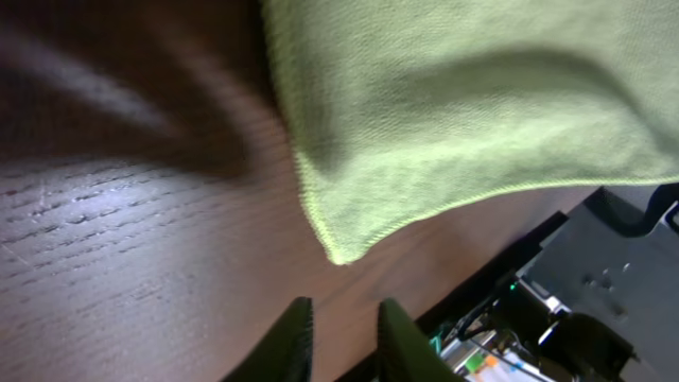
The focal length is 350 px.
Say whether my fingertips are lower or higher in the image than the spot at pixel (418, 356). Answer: higher
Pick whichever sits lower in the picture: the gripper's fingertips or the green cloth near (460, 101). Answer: the gripper's fingertips
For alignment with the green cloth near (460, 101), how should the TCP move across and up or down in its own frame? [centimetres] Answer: 4.1 centimeters right; 4.8 centimeters up
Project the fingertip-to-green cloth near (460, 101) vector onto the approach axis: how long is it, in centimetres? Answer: 4.7 centimeters
